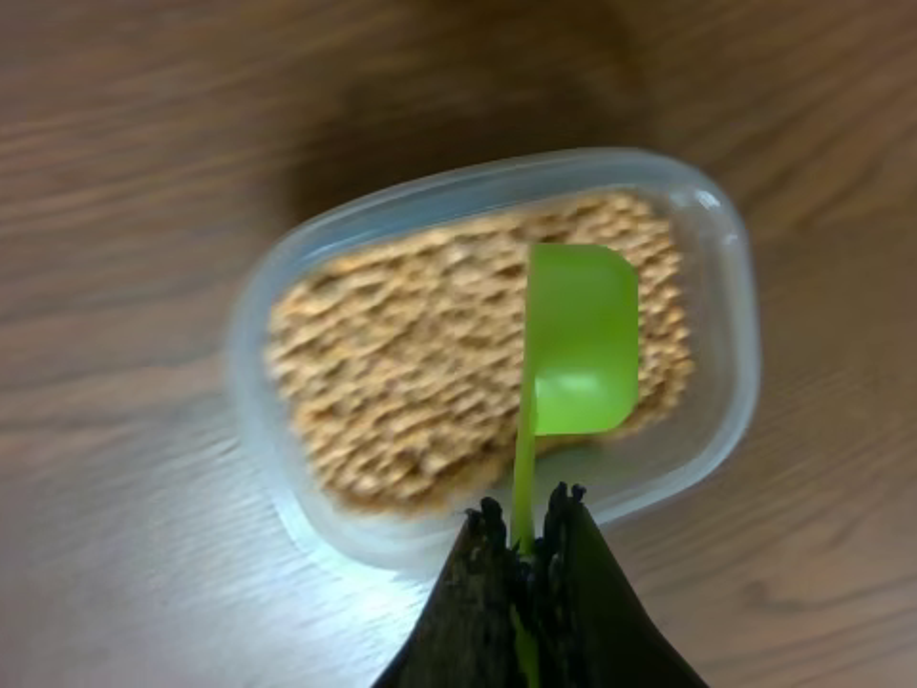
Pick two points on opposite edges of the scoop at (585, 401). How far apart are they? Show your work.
True size ≈ 2.2 cm
Edge pixels: (522, 397), (633, 405)
Size in pixels = √((633 - 522)² + (405 - 397)²) = 111 px
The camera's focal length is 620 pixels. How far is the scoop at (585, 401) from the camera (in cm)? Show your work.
Depth = focal length · true size / size in pixels = 620 · 2.2 / 111 = 12.3 cm
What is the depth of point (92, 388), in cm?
22.8
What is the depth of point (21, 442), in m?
0.227
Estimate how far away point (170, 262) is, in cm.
22.4
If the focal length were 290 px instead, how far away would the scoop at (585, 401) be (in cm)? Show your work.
Depth = focal length · true size / size in pixels = 290 · 2.2 / 111 = 5.7 cm
